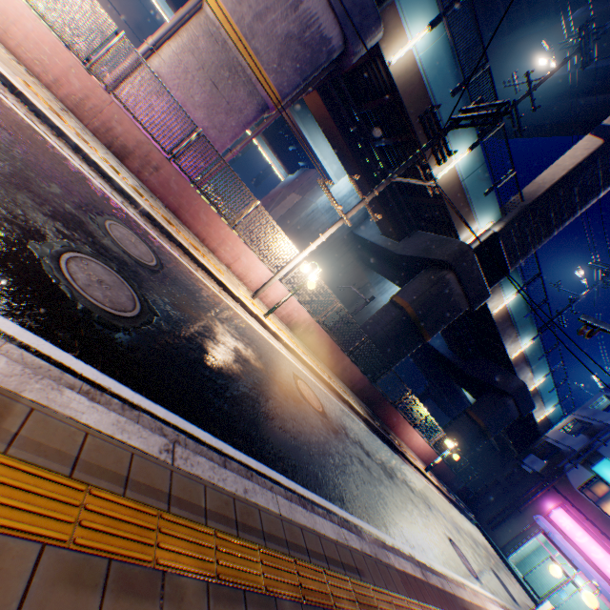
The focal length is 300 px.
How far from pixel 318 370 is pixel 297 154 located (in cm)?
2557

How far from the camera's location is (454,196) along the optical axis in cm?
1473

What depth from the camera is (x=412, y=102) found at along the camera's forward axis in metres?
12.3

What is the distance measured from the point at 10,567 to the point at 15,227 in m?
3.26

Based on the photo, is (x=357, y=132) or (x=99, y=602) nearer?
(x=99, y=602)

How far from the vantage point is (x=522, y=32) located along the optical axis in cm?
2166

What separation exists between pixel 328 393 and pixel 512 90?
28317mm

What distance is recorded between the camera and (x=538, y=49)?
20875mm

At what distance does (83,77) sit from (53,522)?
972 cm

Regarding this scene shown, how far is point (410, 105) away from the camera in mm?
12289

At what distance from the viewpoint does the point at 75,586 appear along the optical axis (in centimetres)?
142

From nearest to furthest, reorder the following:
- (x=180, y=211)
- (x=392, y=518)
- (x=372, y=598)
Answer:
(x=372, y=598) → (x=392, y=518) → (x=180, y=211)

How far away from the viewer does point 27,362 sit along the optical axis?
2.23 m

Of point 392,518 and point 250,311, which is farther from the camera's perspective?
point 250,311

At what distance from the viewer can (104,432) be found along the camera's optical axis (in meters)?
2.11

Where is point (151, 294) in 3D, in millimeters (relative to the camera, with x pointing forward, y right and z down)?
(4742, -2393, -170)

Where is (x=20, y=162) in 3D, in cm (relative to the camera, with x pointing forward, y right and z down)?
(426, -397, -199)

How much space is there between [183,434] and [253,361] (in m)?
3.43

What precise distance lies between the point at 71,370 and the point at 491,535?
1159 inches

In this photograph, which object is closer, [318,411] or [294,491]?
[294,491]

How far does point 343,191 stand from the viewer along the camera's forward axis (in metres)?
22.0

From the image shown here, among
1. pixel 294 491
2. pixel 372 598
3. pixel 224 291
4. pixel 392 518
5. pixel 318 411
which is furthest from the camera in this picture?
pixel 224 291

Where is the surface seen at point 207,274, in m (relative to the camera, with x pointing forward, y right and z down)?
(8.33, -2.67, -0.82)
